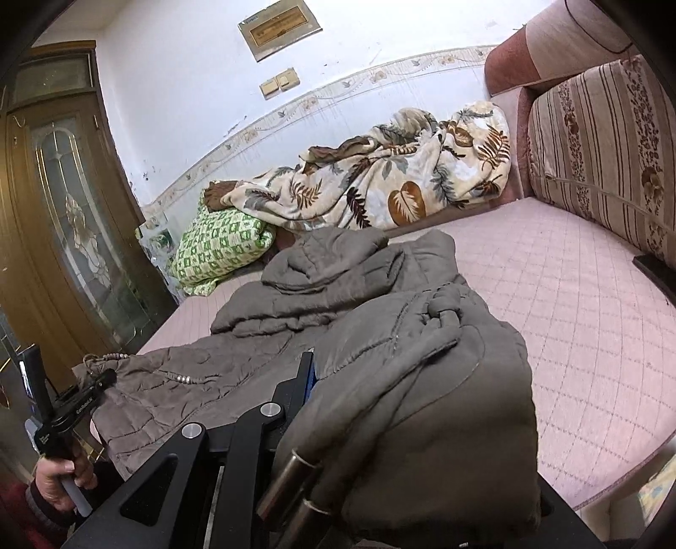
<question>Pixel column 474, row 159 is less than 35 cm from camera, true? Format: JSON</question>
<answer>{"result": false}</answer>
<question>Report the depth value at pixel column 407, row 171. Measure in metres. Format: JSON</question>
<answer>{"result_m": 0.665}</answer>
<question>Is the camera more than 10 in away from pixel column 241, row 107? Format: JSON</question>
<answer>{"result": true}</answer>
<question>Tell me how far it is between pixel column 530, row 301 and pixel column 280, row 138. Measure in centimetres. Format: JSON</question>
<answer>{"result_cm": 106.1}</answer>
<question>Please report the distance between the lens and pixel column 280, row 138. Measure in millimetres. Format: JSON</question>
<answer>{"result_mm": 948}</answer>
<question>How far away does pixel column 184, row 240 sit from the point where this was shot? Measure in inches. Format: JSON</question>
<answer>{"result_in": 37.9}</answer>
